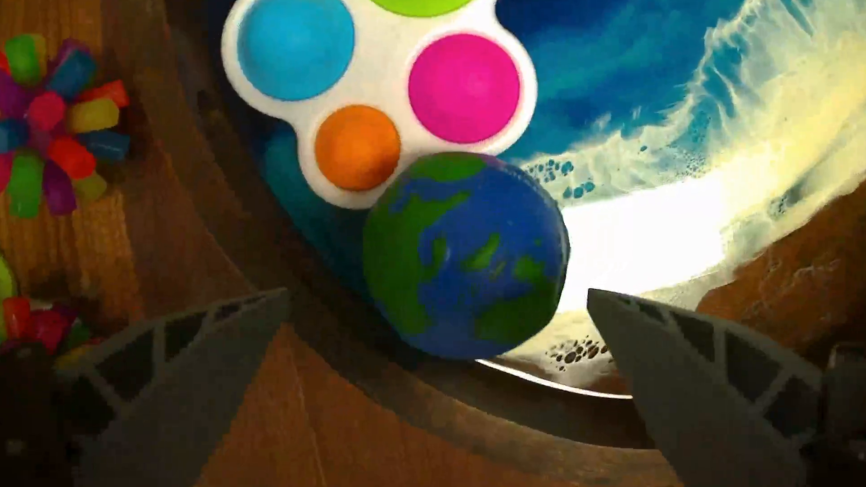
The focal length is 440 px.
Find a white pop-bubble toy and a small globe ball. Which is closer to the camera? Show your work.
White pop-bubble toy: pixel (363, 34), depth ≈ 16.9 cm
Small globe ball: pixel (487, 264), depth ≈ 11.2 cm
Comparison: 11.2 < 16.9
Closer: small globe ball
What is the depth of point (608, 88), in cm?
17.4
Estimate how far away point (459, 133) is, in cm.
16.7
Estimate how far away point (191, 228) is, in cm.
18.8
